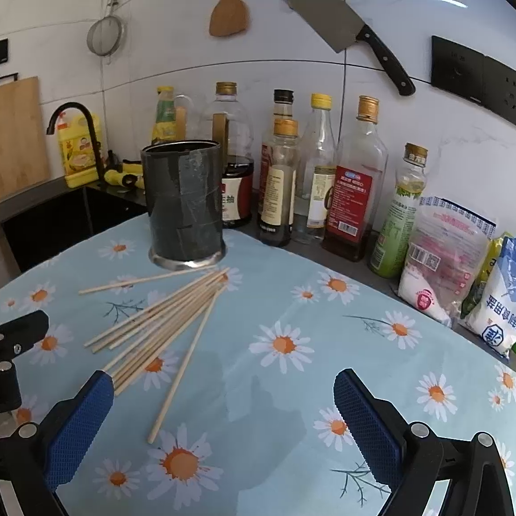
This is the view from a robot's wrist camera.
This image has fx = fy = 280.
If only the left half of the picture were kept, would the part of the cutting board at <9, 143> be cropped out?
=> no
From the point of view of a person staring straight into this camera, is the cutting board at <9, 143> toward their left or right?
=> right
